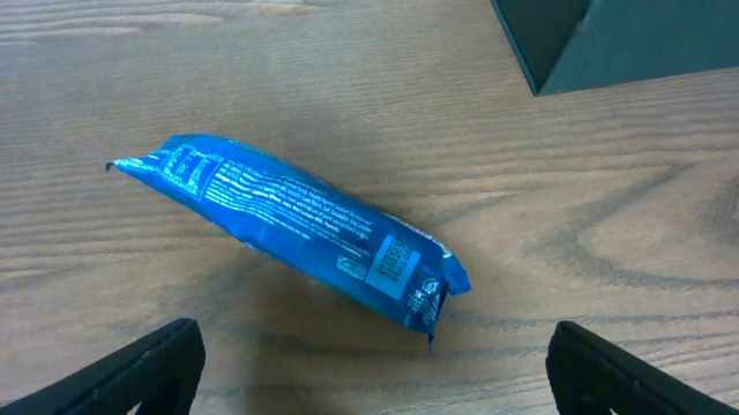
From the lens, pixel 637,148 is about 0.23 m away.
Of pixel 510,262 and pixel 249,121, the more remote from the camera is pixel 249,121.
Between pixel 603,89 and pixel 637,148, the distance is 0.05 m.
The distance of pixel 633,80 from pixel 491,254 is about 0.16 m.
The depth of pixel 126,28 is 0.28 m.
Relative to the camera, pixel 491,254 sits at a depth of 0.21 m.
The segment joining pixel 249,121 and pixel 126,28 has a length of 0.13 m.
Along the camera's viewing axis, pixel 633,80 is 0.25 m out.
